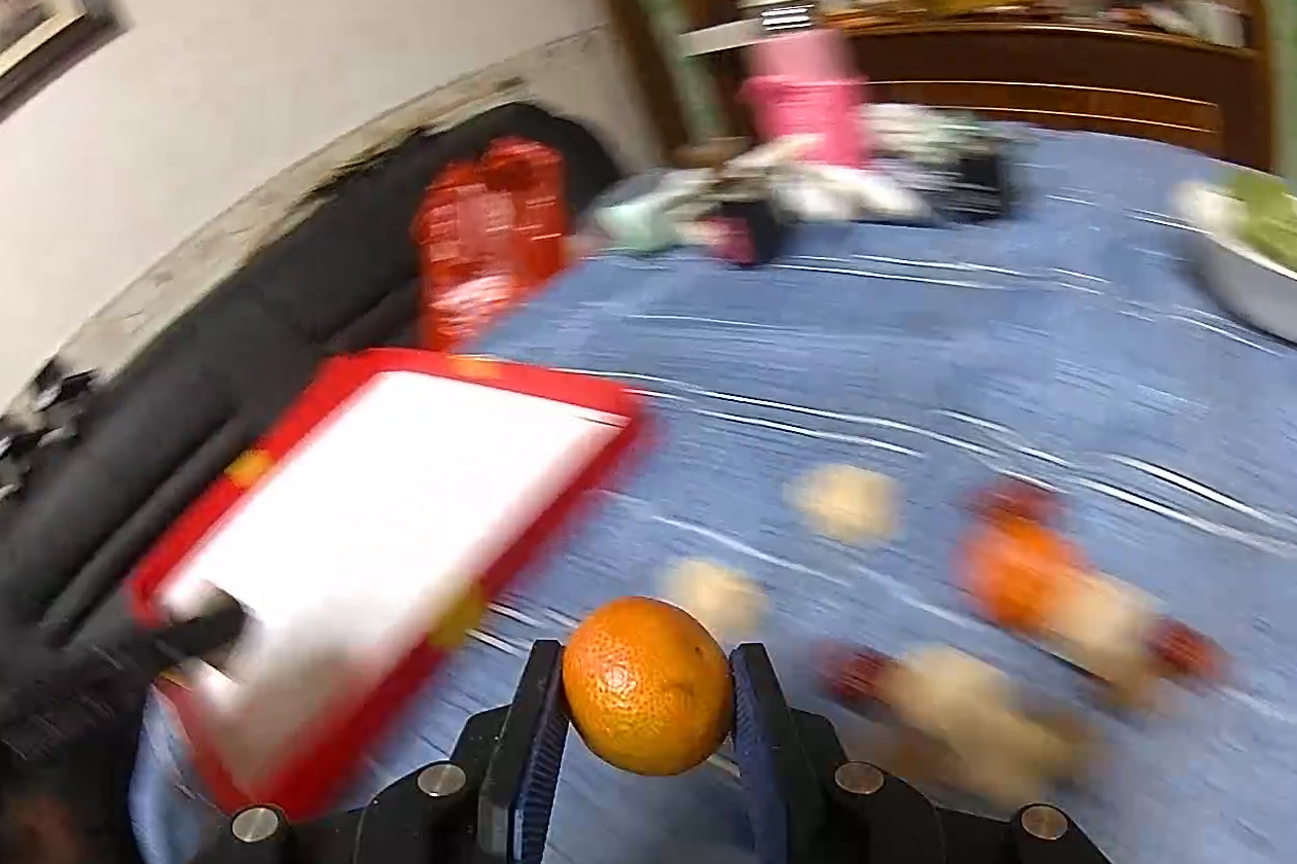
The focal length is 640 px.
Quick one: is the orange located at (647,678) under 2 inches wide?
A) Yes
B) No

A

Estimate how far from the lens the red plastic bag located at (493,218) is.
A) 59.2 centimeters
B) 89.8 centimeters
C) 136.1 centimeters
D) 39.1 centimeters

B

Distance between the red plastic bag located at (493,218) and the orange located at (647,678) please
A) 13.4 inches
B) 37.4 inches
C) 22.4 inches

B

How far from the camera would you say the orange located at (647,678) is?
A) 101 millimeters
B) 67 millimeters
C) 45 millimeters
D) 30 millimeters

A

